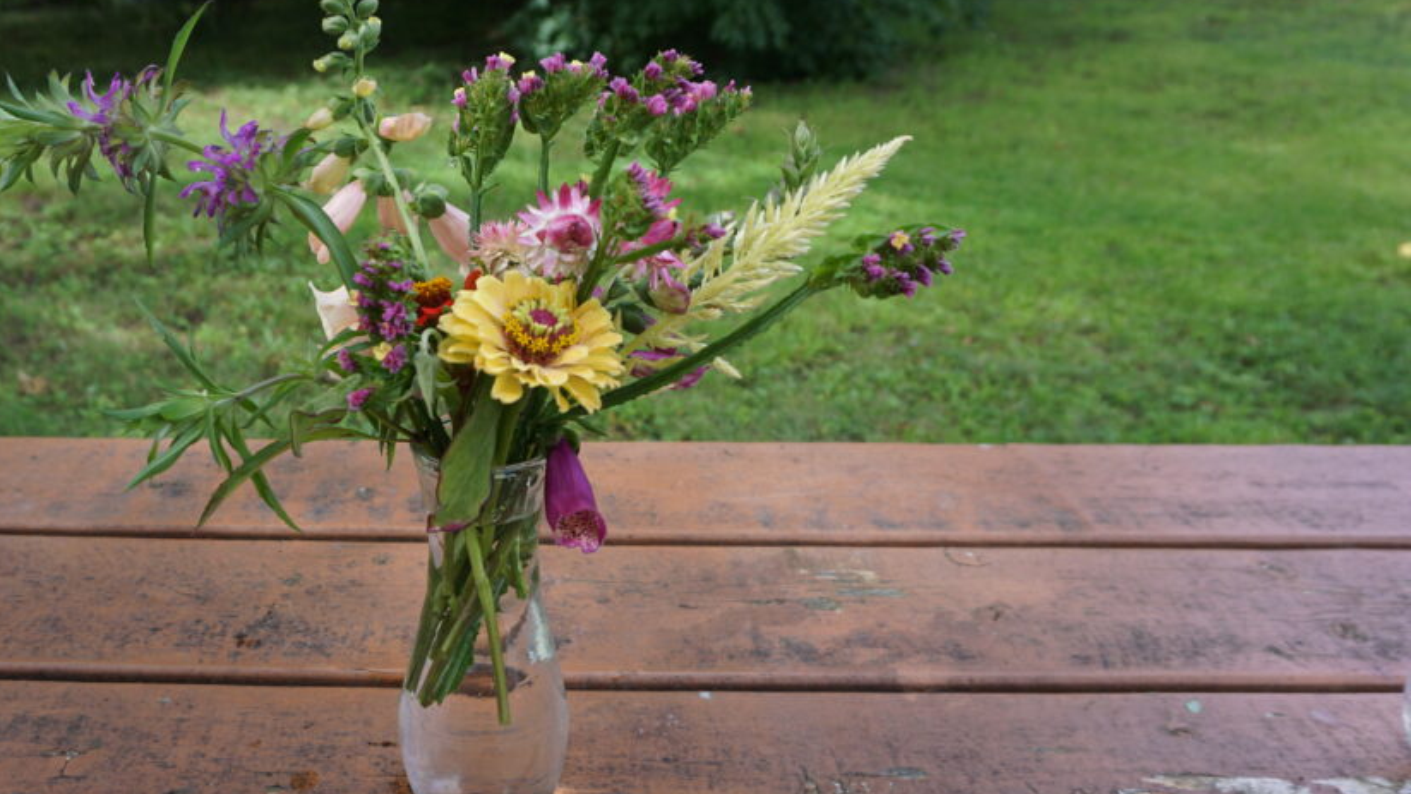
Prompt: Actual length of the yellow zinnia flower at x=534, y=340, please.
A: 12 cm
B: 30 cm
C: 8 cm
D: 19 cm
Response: C

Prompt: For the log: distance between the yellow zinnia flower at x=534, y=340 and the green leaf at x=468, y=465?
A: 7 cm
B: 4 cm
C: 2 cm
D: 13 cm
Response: A

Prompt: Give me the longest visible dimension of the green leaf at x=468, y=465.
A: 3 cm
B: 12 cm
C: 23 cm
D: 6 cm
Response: D

